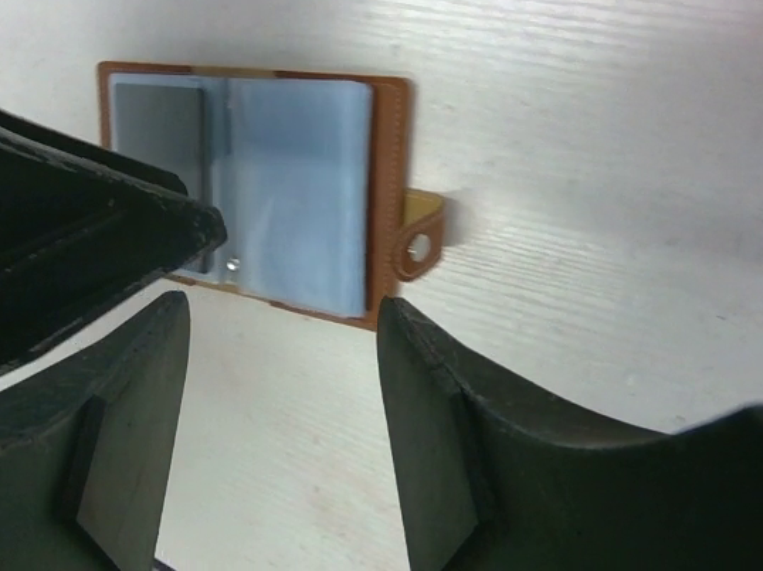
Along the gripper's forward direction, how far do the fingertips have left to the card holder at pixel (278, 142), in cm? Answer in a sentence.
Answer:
The approach depth from the fingertips to the card holder at pixel (278, 142) is about 11.0 cm.
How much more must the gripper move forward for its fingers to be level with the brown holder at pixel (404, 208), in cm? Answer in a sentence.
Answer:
Depth-wise, along the approach, the brown holder at pixel (404, 208) lies in front of the fingers by 8.1 cm.
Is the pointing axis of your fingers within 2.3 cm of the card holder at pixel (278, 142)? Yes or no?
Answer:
no
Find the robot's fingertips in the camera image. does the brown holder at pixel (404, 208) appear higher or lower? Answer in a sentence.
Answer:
The brown holder at pixel (404, 208) is higher in the camera image.
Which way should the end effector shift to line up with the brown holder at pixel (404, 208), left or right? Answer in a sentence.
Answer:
Relative to the gripper, the brown holder at pixel (404, 208) is on the right.
